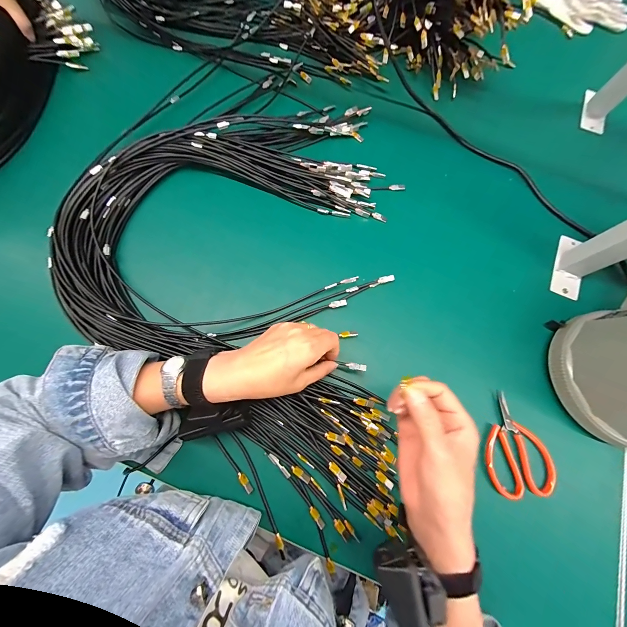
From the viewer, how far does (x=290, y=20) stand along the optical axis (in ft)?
1.72

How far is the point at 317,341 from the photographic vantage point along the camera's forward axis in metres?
0.27

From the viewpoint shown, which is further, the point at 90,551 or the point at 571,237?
the point at 571,237

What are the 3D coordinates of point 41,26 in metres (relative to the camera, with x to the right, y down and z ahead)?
(-0.470, -0.496, 0.466)

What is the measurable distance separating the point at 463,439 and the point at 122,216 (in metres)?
0.51

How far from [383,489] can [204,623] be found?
0.628 feet

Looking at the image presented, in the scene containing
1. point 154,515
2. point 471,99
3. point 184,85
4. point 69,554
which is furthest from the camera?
point 471,99

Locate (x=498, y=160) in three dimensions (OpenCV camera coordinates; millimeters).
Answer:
(310, -255, 450)

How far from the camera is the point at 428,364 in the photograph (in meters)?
0.41

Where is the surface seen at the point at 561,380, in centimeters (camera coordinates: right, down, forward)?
(30.2, 8.2, 32.8)

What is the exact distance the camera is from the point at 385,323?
435 millimetres

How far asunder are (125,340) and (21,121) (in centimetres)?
43.7

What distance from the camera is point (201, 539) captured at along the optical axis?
214mm

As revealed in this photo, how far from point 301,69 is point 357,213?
317 mm

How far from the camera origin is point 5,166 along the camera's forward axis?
0.44 metres

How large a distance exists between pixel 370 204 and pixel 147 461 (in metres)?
0.44

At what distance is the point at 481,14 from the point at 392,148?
9.02 inches

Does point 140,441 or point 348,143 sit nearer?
point 140,441

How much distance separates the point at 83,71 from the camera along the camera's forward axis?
1.614ft

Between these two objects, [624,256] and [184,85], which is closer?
[624,256]

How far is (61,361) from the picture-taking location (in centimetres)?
26.4

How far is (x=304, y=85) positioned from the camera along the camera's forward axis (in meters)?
0.49

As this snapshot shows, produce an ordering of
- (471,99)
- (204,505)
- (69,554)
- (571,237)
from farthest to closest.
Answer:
(471,99), (571,237), (204,505), (69,554)
